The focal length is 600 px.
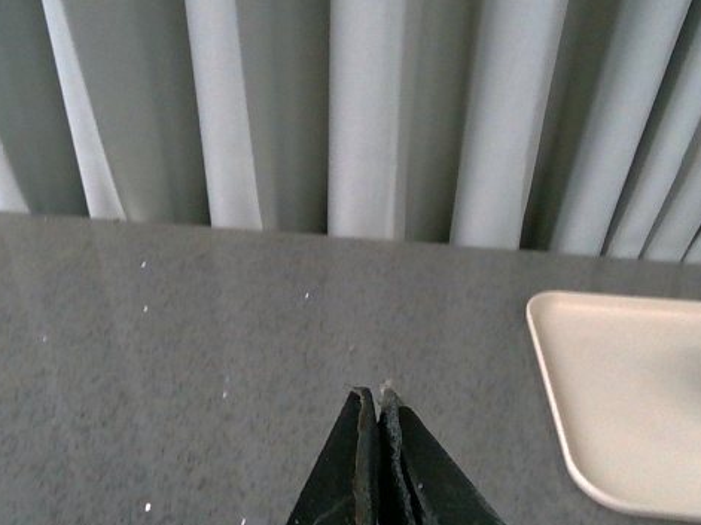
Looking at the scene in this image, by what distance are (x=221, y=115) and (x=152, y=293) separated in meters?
0.18

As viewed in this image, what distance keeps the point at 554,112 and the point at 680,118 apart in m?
0.10

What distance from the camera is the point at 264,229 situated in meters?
0.63

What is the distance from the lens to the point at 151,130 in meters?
0.60

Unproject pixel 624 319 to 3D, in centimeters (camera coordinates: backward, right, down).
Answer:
(-52.1, 23.5, 4.9)

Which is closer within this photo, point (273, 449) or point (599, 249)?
point (273, 449)

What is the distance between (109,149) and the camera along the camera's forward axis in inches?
22.64

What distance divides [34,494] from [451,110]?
467 millimetres

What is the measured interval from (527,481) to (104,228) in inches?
19.04

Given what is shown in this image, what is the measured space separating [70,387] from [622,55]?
0.51 metres

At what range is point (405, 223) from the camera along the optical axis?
62.6 cm

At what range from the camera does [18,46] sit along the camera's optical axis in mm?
558

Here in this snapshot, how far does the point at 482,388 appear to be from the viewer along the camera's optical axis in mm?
434

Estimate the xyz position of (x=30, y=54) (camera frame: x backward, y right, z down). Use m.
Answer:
(-0.566, -0.313, -0.204)

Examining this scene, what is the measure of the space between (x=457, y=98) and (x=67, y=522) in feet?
1.54

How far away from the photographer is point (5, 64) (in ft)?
1.83

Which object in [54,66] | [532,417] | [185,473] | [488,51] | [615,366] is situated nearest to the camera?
[185,473]

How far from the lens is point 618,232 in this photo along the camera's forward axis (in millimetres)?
605

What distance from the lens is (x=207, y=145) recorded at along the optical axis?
58.0 cm

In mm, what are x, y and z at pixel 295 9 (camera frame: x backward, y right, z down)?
(-528, -49, -223)

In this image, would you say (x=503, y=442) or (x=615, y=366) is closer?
(x=503, y=442)

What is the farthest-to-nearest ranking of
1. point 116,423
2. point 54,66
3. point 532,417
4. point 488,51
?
1. point 54,66
2. point 488,51
3. point 532,417
4. point 116,423

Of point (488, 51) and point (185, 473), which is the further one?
point (488, 51)
